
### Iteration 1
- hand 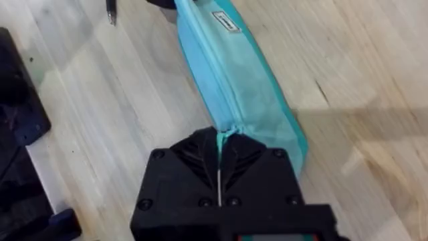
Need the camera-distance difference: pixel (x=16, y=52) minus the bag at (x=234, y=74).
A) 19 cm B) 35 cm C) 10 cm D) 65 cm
A)
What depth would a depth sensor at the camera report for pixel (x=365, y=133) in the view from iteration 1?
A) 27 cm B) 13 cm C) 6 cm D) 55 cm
A)

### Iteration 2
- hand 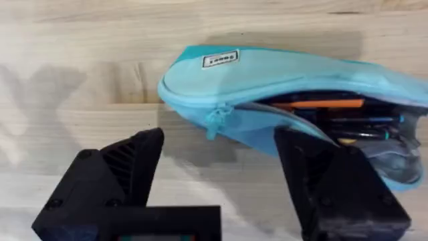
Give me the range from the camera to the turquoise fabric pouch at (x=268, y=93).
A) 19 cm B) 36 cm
A)
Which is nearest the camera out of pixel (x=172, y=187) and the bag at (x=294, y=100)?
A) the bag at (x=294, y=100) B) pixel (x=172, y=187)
A)
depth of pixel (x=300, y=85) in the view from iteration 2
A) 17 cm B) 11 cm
A)
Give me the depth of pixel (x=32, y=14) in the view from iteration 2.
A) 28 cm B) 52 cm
A)

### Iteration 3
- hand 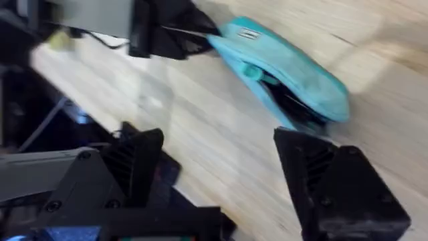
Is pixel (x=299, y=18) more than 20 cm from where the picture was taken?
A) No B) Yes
B)
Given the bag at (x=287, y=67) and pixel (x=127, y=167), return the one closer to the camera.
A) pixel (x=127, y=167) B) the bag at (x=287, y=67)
A)
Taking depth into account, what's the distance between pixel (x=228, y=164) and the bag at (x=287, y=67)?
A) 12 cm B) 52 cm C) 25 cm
C)

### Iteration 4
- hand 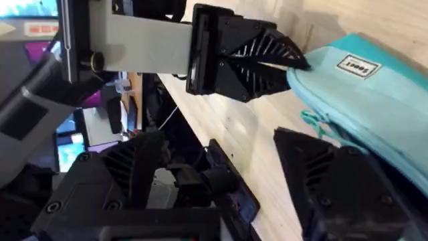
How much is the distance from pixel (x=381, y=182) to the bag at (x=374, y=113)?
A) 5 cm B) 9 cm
B)

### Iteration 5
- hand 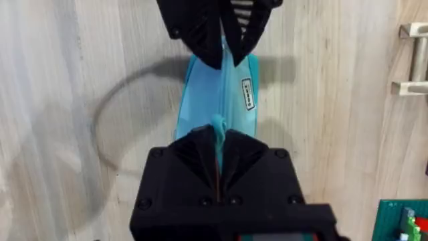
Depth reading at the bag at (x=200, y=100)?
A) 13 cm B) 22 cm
B)
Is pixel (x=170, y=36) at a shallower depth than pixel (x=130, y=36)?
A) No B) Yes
B)
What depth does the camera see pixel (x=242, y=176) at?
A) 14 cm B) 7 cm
A)
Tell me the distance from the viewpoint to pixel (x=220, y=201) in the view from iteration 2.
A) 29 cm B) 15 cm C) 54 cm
A)
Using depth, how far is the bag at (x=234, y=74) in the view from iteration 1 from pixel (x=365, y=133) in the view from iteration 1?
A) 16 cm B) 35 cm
A)
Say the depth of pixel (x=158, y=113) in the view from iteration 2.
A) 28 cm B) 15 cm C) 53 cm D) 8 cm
A)
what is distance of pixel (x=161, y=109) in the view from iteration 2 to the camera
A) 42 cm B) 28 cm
B)
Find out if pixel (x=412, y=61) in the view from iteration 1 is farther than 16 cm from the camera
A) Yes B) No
A)
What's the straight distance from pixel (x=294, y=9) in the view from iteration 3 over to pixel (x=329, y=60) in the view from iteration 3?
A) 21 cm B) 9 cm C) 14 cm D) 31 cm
B)
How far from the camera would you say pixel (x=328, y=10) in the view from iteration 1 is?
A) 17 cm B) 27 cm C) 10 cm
B)
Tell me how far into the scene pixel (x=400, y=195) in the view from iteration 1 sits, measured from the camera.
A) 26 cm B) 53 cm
A)
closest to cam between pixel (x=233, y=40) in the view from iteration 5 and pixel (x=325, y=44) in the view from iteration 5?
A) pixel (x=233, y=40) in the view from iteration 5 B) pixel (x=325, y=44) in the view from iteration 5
A)
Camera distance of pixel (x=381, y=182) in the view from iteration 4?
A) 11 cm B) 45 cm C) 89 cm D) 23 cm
A)
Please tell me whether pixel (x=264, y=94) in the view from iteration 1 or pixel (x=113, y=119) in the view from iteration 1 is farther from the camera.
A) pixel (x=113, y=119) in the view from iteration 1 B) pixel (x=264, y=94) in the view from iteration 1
A)
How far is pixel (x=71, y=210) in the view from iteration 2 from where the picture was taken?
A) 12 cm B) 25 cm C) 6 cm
A)
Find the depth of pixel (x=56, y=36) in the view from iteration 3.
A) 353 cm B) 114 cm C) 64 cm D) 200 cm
C)
